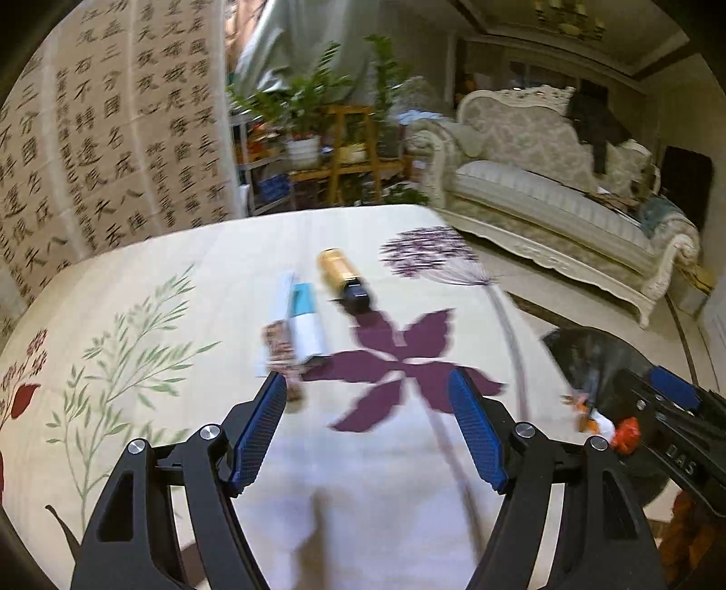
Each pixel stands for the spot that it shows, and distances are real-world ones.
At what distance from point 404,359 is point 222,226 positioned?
327 mm

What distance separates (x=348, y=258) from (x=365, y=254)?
19mm

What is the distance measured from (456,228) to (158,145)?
5.332 ft

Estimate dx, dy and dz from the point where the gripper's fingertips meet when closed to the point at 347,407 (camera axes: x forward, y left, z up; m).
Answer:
(0.028, 0.011, -0.026)

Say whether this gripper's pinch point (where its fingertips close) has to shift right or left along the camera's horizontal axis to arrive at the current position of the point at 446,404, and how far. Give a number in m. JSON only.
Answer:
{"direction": "right", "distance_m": 0.049}

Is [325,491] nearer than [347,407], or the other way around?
[325,491]

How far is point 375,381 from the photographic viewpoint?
0.570 ft

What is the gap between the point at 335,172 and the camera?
108.0 centimetres

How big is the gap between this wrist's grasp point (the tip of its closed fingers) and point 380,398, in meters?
0.041

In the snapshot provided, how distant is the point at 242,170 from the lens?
1076 mm

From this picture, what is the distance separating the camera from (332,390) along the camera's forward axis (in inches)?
6.61

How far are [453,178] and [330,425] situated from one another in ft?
4.953

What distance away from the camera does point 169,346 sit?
189 millimetres

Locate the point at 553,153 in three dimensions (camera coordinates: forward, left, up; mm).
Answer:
(1368, -1268, 1028)

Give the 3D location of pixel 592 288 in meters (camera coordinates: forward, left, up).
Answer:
(1.266, -1.355, 0.097)

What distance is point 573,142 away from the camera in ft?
4.081

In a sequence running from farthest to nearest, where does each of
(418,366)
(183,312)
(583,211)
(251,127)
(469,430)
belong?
1. (251,127)
2. (583,211)
3. (183,312)
4. (418,366)
5. (469,430)

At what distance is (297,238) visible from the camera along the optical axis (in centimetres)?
31.9

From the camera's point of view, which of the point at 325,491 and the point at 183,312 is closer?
the point at 325,491

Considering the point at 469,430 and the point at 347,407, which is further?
the point at 347,407

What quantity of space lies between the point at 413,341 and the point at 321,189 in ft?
3.993

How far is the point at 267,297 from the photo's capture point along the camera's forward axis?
0.775ft

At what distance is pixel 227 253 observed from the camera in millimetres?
298

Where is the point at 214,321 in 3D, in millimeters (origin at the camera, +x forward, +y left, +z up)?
(212, 129, -14)

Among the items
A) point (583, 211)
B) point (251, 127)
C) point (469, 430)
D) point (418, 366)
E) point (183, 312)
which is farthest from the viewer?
point (251, 127)

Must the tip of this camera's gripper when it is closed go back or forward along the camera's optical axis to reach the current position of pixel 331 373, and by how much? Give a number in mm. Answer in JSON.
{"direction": "forward", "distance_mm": 47}

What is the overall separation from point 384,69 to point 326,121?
0.370 meters
